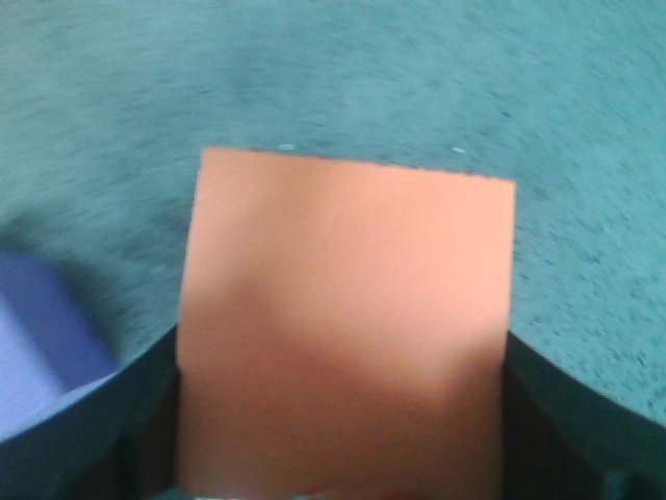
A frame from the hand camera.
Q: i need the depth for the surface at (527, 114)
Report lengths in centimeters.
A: 25.6
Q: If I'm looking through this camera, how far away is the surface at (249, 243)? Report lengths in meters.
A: 0.092
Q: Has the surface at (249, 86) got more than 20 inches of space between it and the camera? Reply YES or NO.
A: NO
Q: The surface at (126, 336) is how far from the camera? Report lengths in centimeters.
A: 22.6
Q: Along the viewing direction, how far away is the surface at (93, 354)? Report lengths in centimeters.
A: 20.4
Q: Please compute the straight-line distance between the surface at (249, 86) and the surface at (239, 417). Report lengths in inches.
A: 7.3
